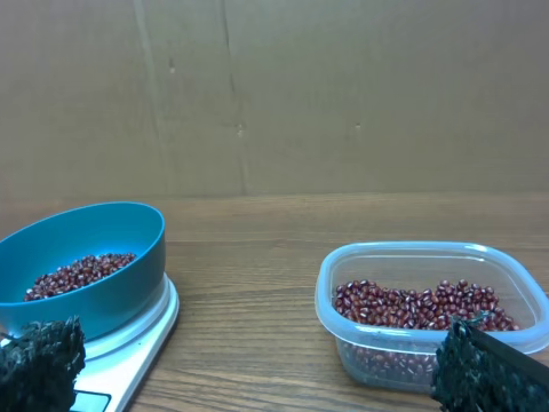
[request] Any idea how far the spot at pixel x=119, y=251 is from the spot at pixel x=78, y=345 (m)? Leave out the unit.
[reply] 0.344
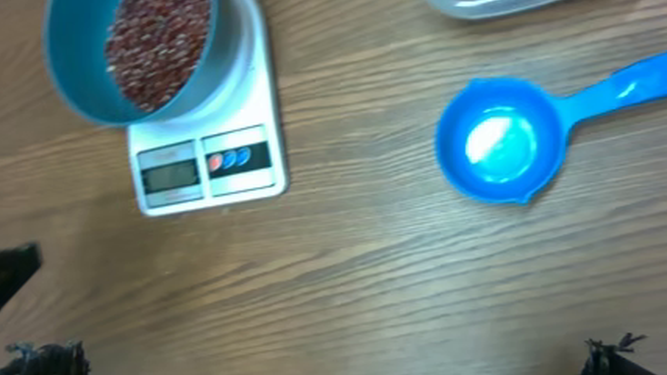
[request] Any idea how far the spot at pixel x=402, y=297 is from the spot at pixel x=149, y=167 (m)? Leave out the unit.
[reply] 0.264
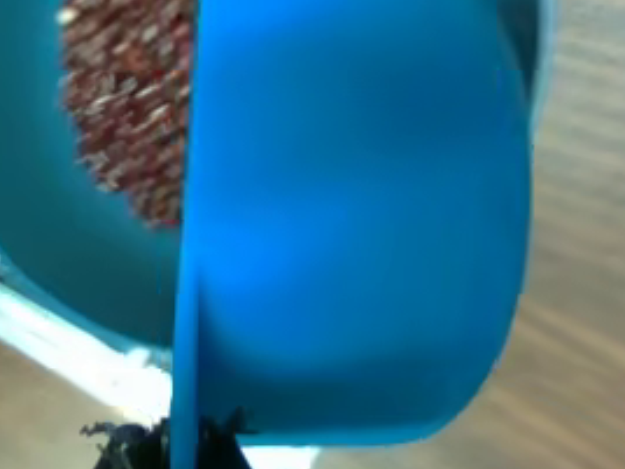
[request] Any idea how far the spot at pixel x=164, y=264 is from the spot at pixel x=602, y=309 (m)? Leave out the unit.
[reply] 0.151
